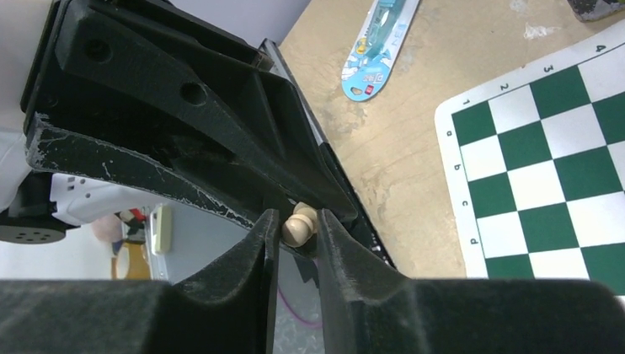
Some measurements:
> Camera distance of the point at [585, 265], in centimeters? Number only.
28.6
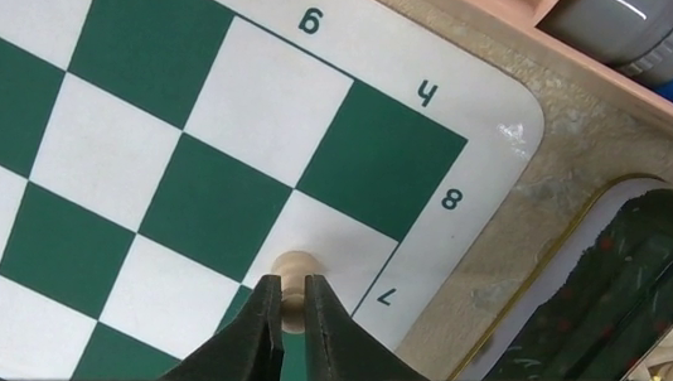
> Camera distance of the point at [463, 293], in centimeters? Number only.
17.9
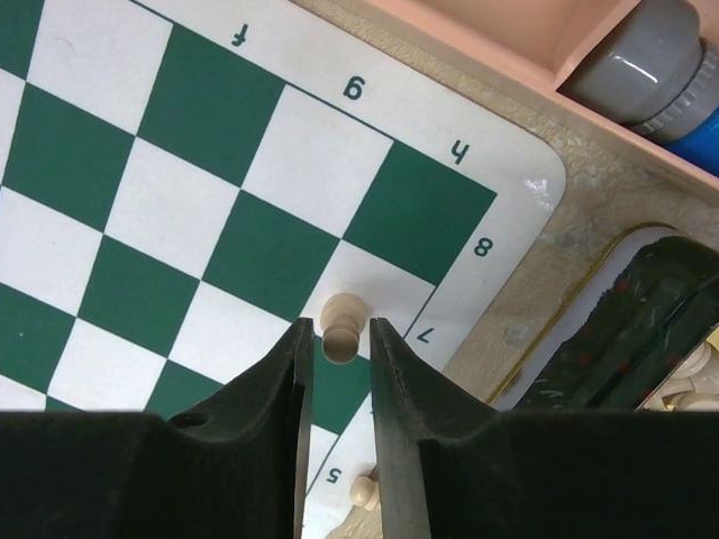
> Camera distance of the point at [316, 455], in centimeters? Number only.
19.7
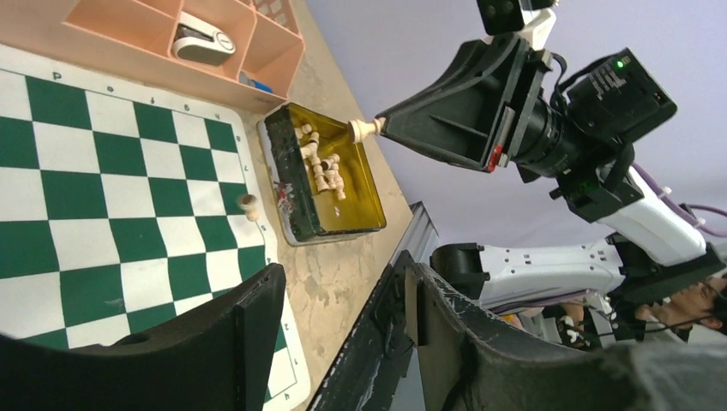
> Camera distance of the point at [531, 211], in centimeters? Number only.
78.7
